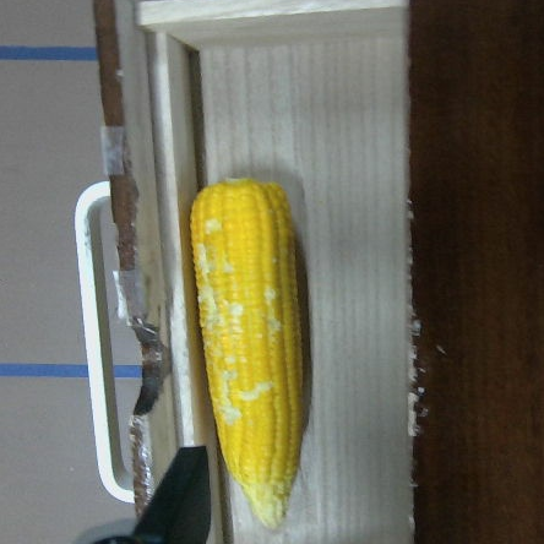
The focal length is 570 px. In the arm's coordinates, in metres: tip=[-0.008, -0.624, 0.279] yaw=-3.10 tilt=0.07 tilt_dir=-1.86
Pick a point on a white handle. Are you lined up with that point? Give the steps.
White handle: at (83, 222)
Going straight down, the gripper lands at: (352, 341)
Error right in the picture ≈ -0.133 m
Error up in the picture ≈ 0.070 m
Picture right, in the arm's axes = (cos(yaw), sin(yaw)) = (cos(-3.10), sin(-3.10)) = (-0.999, -0.042)
Picture up, in the arm's axes = (-sin(yaw), cos(yaw)) = (0.042, -0.999)
Move = error right × picture right + error up × picture up = -0.133 × (-0.999, -0.042) + 0.070 × (0.042, -0.999) = (0.136, -0.064) m
New position = tip + move = (-0.008, -0.624) + (0.136, -0.064) = (0.128, -0.688) m
Length of the move = √(0.136² + (-0.064)²) = 0.150 m
Lined up (within 0.02 m)? 0.150 ≥ 0.02, so no
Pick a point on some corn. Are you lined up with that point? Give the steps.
Corn: at (241, 226)
Going straight down, the gripper lands at: (352, 341)
Error right in the picture ≈ -0.052 m
Error up in the picture ≈ 0.066 m
Picture right, in the arm's axes = (cos(yaw), sin(yaw)) = (cos(-3.10), sin(-3.10)) = (-0.999, -0.042)
Picture up, in the arm's axes = (-sin(yaw), cos(yaw)) = (0.042, -0.999)
Move = error right × picture right + error up × picture up = -0.052 × (-0.999, -0.042) + 0.066 × (0.042, -0.999) = (0.055, -0.064) m
New position = tip + move = (-0.008, -0.624) + (0.055, -0.064) = (0.047, -0.688) m
Length of the move = √(0.055² + (-0.064)²) = 0.084 m
Lined up (within 0.02 m)? 0.084 ≥ 0.02, so no
